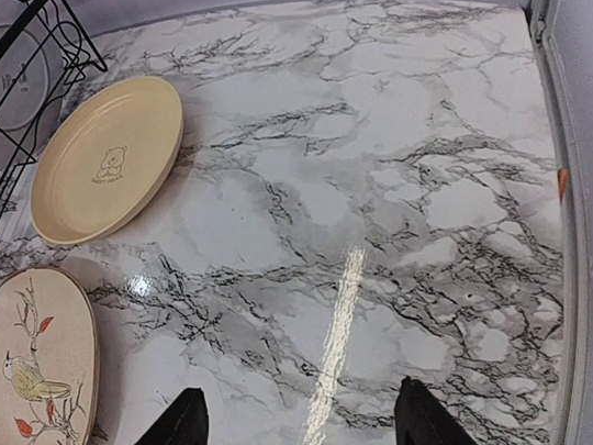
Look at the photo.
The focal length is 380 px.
Before grasping, the arm should get the pale yellow plate at pixel (108, 158) into the image centre. Should the camera yaw right or left?
[1] right [2] left
2
Suppose a robot must pull the bird plate at pixel (34, 353), not push it, so it lines up with the image centre. Which side of the bird plate at pixel (34, 353) should the gripper hold, right or left?
[1] left [2] right
2
